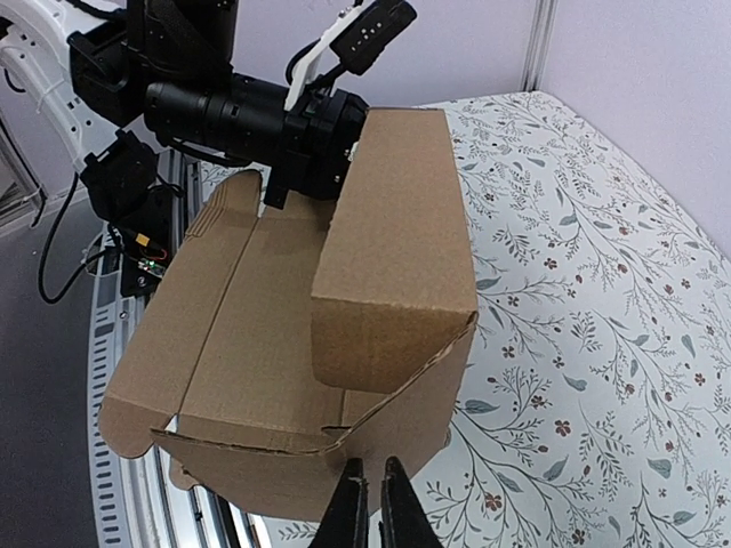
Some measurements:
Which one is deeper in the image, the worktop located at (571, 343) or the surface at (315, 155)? The worktop located at (571, 343)
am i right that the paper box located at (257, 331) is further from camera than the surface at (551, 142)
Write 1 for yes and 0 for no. 0
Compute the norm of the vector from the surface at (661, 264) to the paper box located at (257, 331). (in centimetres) Around 50.8 cm
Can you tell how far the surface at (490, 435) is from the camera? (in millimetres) Around 313 mm
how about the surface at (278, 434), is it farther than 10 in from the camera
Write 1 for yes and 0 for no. 0
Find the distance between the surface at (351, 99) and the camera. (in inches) Around 9.5 in
